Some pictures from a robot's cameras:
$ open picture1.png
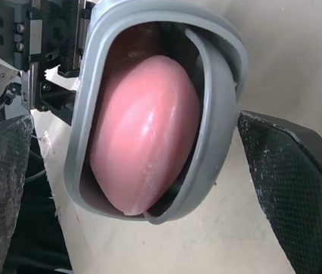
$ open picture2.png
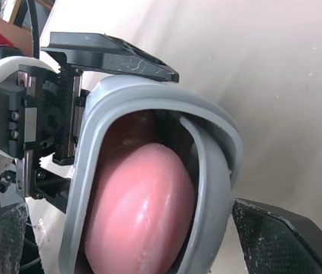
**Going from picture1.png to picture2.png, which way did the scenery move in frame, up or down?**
down

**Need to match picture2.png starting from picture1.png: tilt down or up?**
up

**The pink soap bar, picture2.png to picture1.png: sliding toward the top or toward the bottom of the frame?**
toward the top

